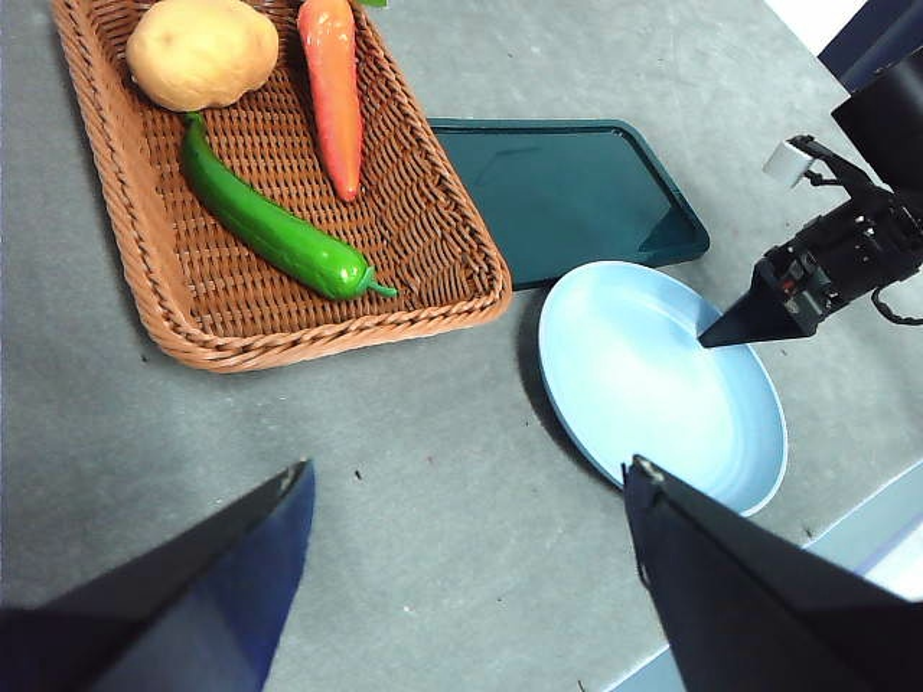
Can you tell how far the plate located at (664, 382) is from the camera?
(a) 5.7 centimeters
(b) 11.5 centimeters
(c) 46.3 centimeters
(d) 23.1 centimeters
(c) 46.3 centimeters
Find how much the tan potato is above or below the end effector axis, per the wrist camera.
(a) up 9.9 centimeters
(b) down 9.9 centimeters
(a) up 9.9 centimeters
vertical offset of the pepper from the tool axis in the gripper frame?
up 1.4 centimeters
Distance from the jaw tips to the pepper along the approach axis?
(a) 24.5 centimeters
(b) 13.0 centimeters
(a) 24.5 centimeters
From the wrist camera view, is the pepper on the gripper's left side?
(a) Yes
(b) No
(a) Yes
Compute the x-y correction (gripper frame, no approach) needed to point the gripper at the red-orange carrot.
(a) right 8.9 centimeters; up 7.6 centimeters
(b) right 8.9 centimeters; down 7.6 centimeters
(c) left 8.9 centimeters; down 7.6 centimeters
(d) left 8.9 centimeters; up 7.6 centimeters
(d) left 8.9 centimeters; up 7.6 centimeters
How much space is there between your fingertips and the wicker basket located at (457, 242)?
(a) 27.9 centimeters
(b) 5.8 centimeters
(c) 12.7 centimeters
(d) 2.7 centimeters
(a) 27.9 centimeters
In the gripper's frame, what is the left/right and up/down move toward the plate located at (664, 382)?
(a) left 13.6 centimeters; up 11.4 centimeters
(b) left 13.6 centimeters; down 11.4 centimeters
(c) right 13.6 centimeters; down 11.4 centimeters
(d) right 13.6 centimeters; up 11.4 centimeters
(c) right 13.6 centimeters; down 11.4 centimeters
